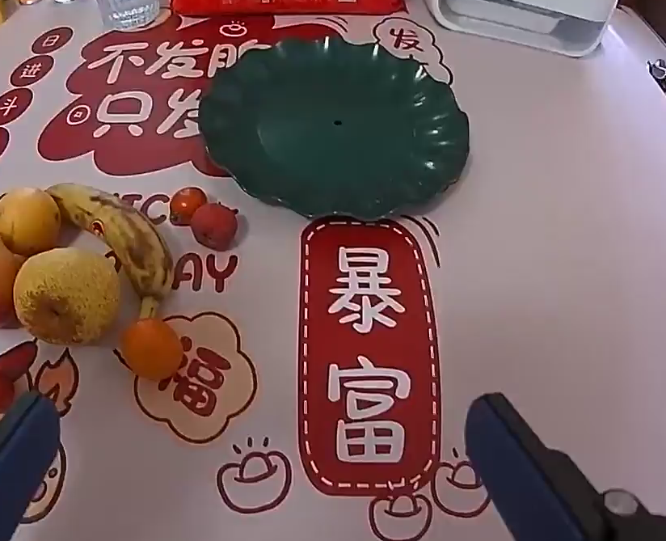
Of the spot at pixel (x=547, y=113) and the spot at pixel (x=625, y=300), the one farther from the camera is the spot at pixel (x=547, y=113).
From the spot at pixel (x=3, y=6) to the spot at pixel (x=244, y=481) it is 754mm.
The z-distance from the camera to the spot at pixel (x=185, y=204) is 354mm.
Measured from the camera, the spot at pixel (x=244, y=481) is 276mm away.
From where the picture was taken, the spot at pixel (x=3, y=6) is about 556mm away.
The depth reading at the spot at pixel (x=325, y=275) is 358mm.
